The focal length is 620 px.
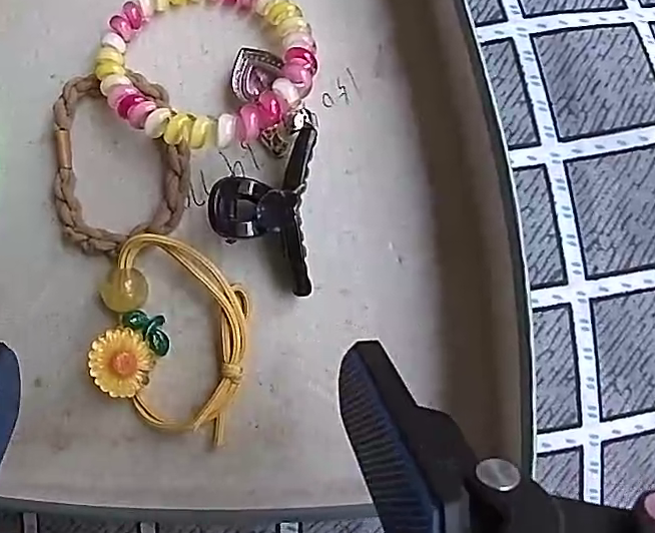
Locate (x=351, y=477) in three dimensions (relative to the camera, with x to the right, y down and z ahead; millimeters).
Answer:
(8, 57, 163)

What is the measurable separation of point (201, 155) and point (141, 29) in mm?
52

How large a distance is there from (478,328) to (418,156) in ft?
0.162

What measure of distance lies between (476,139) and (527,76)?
0.037 m

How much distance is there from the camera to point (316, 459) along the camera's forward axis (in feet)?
0.539

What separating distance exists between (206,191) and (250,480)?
0.275 feet

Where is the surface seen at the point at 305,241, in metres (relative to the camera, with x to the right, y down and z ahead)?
(-0.006, -0.007, 0.170)

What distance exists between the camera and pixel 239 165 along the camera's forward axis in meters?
0.175

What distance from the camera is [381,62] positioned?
0.174 m

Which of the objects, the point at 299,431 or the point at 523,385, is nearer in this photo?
the point at 523,385

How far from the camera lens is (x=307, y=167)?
0.159 metres

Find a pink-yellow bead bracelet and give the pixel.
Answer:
(204,66)

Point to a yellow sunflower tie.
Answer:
(174, 347)

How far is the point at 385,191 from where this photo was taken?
169 millimetres

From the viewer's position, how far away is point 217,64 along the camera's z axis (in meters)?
0.180

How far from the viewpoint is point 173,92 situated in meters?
0.181

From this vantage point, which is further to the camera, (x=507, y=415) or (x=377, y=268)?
(x=377, y=268)

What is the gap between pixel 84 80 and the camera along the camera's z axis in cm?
17.9

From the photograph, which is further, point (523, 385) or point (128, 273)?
point (128, 273)

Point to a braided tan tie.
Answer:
(114, 166)
